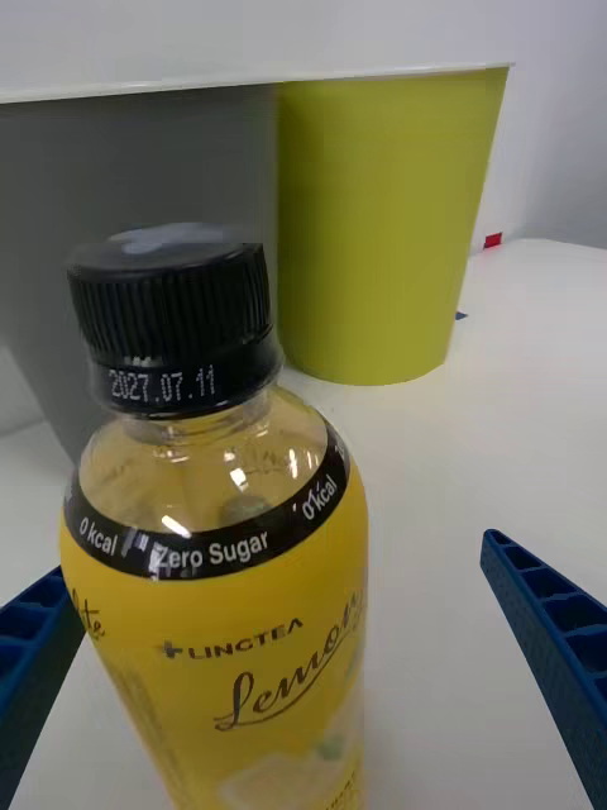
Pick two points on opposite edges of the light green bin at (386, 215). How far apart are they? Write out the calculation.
True span ≈ 22.5 cm
Edges: (392, 76), (394, 382)
Apparent span = √((394 − 392)² + (382 − 76)²) = 306 px
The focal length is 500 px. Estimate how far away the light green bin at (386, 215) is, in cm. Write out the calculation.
Distance = focal length × true span ÷ apparent span = 500 × 22.5 ÷ 306 = 36.8 cm
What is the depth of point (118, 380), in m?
0.073
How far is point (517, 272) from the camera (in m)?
0.643
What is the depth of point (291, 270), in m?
0.392
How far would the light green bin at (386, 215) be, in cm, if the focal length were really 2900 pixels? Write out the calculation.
Distance = focal length × true span ÷ apparent span = 2900 × 22.5 ÷ 306 = 213.2 cm
